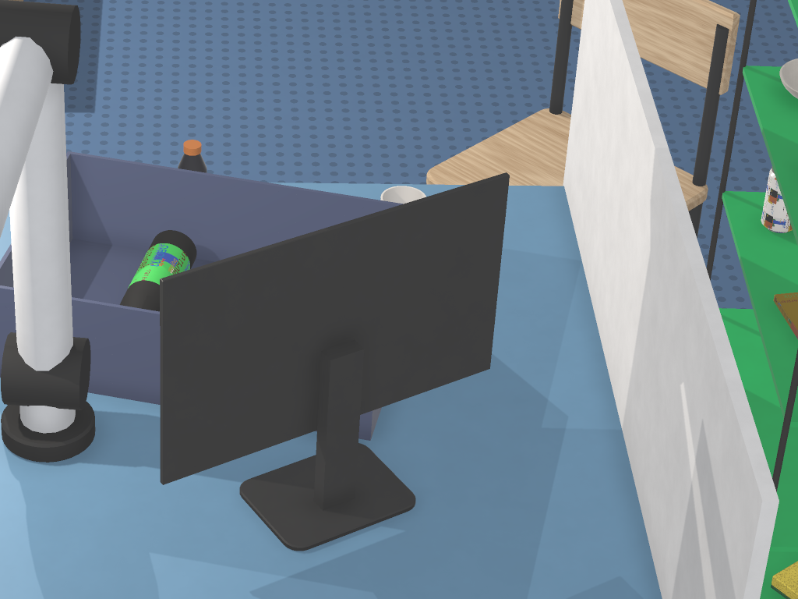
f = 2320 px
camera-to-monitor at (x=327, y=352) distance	3.20 meters
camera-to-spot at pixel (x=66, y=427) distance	3.42 meters
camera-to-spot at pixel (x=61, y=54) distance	3.01 meters
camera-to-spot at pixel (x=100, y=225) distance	3.86 meters
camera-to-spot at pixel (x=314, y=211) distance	3.76 meters
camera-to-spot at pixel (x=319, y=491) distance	3.33 meters
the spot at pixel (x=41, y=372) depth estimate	3.34 meters
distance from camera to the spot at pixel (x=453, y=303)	3.31 meters
